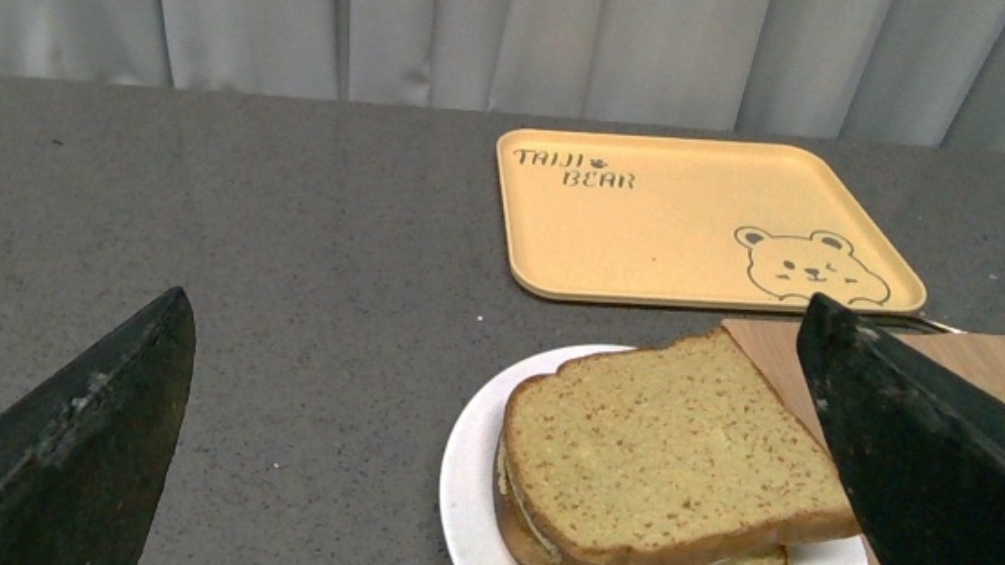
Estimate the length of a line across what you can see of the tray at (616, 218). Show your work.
Physical size ≈ 31.3 cm
Opposite edges: (503, 211), (883, 234)
Apparent size = √((883 − 503)² + (234 − 211)²) = 381 px
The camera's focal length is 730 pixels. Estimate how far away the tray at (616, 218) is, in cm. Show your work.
Depth = focal length × physical size / apparent size = 730 × 31.3 / 381 = 60.0 cm
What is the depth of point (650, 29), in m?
0.69
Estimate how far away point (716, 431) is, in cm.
33.9
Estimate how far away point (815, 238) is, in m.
0.60
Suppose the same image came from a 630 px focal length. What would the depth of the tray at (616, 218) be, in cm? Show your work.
Depth = focal length × physical size / apparent size = 630 × 31.3 / 381 = 51.8 cm
